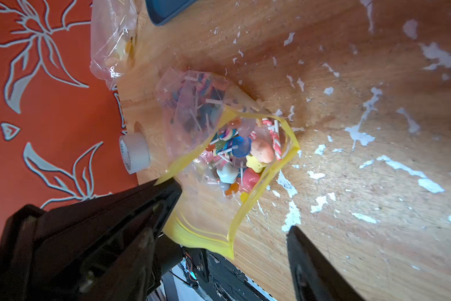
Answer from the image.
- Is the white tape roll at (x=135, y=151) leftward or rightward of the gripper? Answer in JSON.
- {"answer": "left"}
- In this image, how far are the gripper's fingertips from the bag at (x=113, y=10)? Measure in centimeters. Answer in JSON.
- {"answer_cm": 41.1}
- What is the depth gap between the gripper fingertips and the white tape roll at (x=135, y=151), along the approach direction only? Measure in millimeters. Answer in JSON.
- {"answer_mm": 334}
